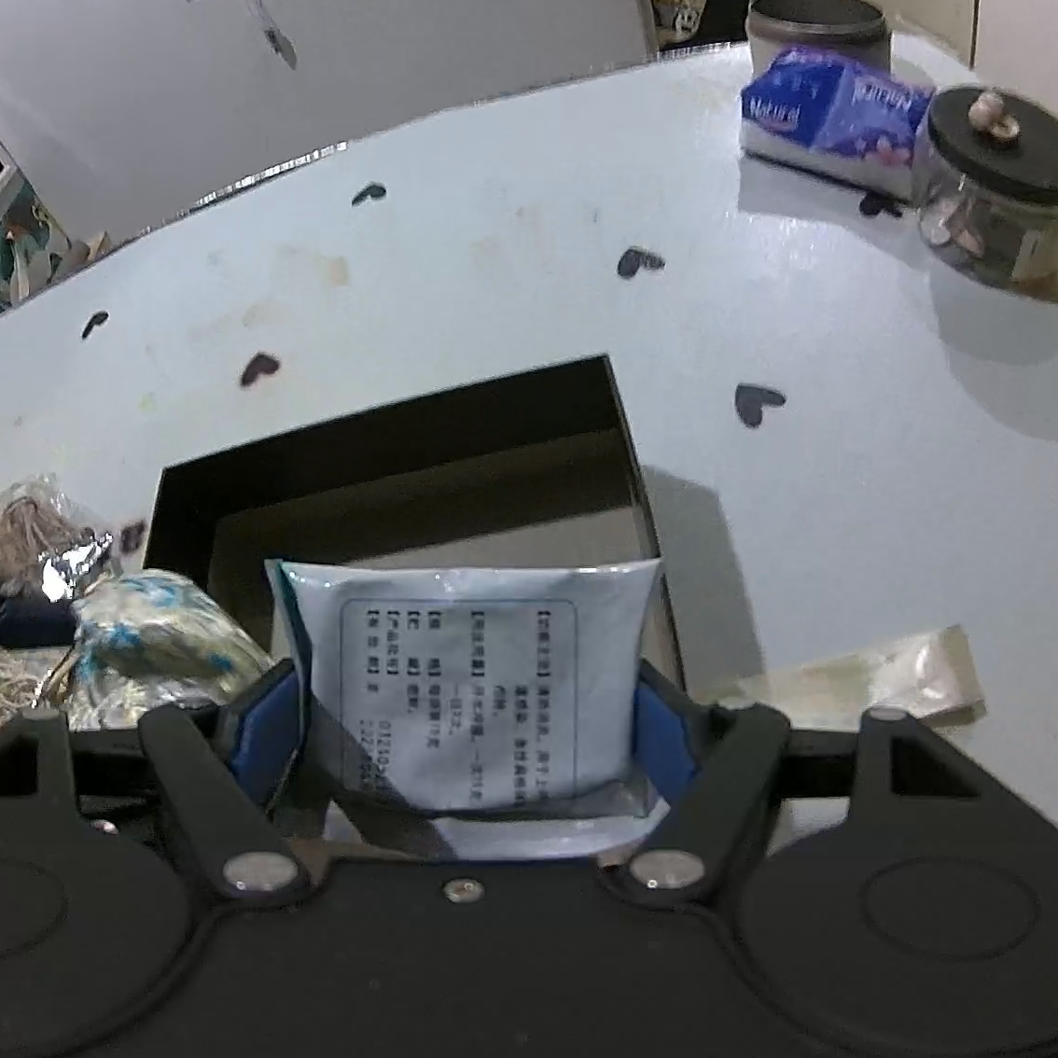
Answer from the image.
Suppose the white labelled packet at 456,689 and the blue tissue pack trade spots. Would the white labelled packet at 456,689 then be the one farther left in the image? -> no
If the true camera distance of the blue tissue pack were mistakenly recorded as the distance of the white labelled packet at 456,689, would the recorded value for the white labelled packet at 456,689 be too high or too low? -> too high
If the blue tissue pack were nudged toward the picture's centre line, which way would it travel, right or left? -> left
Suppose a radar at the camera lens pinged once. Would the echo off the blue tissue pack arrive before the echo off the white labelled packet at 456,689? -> no
